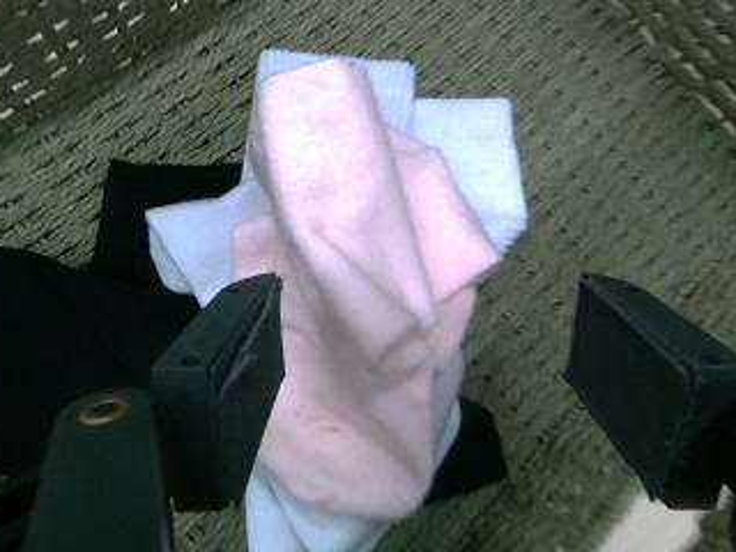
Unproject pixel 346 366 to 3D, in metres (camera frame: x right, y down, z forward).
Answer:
(-0.007, 0.029, 0.159)

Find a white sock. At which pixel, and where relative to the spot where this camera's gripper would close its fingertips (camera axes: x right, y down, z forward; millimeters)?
(468, 162), offset (33, -59, 113)

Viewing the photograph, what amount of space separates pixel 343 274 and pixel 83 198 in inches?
5.45

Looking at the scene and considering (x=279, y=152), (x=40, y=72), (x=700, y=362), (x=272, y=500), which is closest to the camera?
(x=700, y=362)

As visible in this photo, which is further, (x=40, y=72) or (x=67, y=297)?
(x=40, y=72)

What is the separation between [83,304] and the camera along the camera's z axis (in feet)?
0.584

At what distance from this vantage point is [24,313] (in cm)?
18.2

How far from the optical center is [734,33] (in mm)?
225

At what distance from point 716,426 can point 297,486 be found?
0.119 m

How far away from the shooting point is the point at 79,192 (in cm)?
20.6

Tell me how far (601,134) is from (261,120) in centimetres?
18.7

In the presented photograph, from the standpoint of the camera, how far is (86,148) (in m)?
0.209

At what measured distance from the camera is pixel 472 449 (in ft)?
0.640

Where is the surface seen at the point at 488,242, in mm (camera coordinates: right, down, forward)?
(40, -11, 165)

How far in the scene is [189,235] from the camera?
0.183 meters

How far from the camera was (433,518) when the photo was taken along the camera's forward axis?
19.7 cm

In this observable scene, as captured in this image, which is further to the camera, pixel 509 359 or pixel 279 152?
pixel 509 359

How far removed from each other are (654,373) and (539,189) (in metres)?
0.176

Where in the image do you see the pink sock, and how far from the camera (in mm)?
(364, 300), 124 mm
